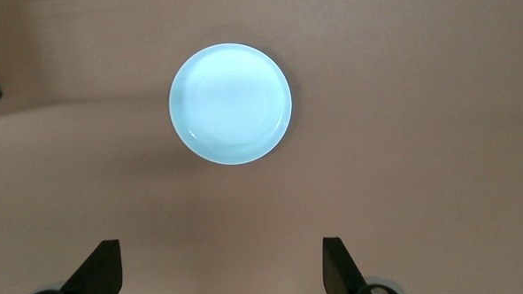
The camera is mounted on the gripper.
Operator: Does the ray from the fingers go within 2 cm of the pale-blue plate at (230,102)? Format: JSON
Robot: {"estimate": false}
